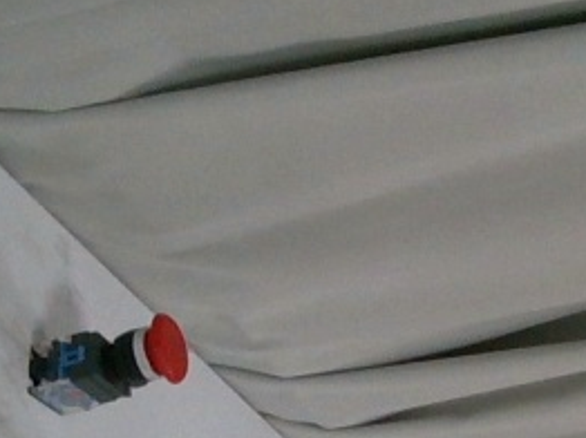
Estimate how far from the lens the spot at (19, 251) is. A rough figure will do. About 501 mm from the camera.
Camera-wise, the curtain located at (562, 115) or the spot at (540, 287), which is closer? Going with the curtain located at (562, 115).
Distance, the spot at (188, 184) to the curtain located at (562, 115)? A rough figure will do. 205 mm or so.
